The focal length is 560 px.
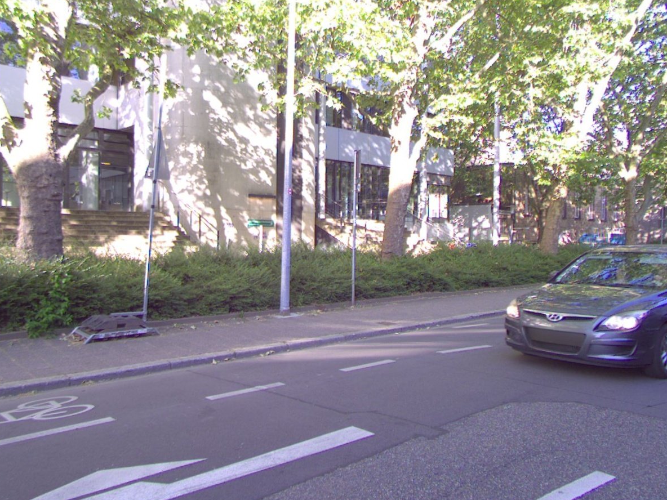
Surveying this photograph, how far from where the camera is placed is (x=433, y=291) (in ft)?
46.7

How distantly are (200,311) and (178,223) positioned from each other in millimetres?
8727

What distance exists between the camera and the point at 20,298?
7295 mm

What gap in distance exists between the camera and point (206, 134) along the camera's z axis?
61.4ft

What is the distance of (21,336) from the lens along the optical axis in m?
7.26

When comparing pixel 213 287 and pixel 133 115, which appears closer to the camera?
pixel 213 287

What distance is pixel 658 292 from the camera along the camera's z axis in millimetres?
6694

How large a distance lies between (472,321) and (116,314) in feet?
22.1

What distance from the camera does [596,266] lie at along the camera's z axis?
8.20 m

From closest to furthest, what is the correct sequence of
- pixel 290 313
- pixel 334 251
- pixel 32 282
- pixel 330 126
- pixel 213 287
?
pixel 32 282, pixel 213 287, pixel 290 313, pixel 334 251, pixel 330 126

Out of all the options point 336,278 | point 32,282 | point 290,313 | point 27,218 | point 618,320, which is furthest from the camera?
point 336,278

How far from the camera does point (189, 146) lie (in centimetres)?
1856

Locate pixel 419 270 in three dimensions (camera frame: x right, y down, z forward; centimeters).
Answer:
(207, 48, 1400)

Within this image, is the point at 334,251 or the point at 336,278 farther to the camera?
the point at 334,251

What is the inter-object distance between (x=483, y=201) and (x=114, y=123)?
109ft

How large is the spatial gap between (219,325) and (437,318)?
4264 mm

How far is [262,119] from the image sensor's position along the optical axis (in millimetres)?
20376

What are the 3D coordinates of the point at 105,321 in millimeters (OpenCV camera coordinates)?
(-3180, 962, 7512)

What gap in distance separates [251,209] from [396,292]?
842 centimetres

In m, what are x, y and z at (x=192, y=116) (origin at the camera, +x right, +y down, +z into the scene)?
(-4.81, -4.39, 18.55)

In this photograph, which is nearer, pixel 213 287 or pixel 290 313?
pixel 213 287

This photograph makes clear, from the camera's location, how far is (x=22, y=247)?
806cm

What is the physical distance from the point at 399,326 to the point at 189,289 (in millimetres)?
3741
